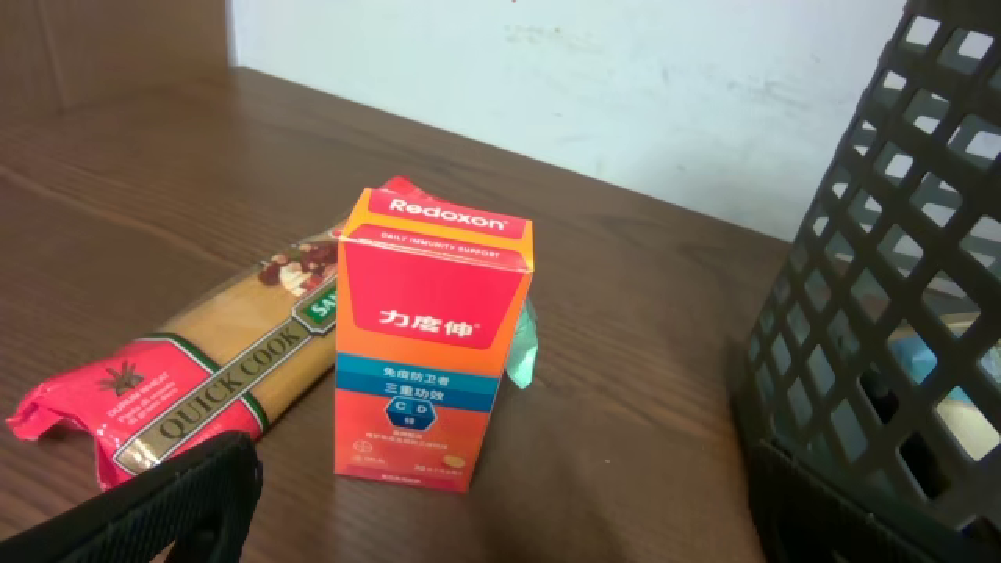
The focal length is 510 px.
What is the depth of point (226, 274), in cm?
35.6
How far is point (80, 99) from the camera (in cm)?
50.3
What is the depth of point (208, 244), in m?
0.377
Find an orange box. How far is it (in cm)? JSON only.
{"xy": [430, 338], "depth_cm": 19.7}
